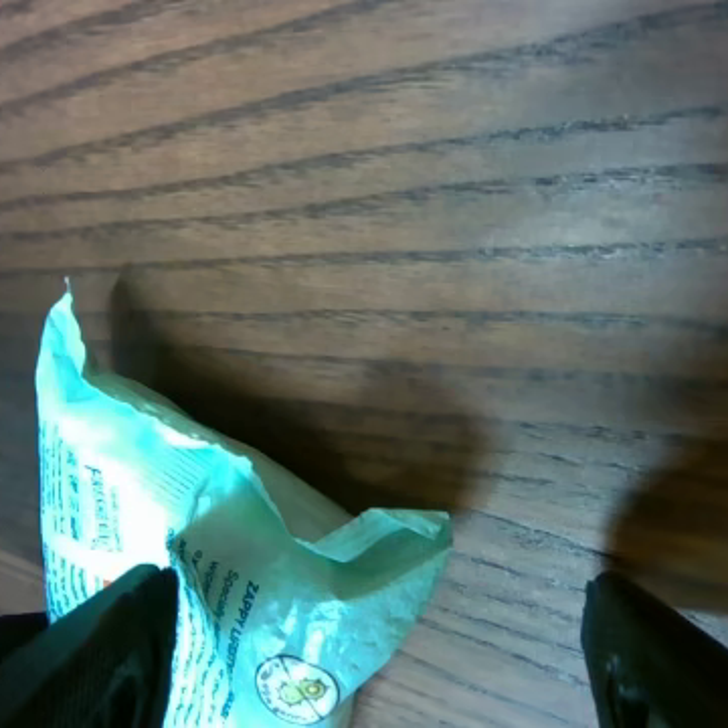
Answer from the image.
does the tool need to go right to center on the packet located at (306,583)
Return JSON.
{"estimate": false}
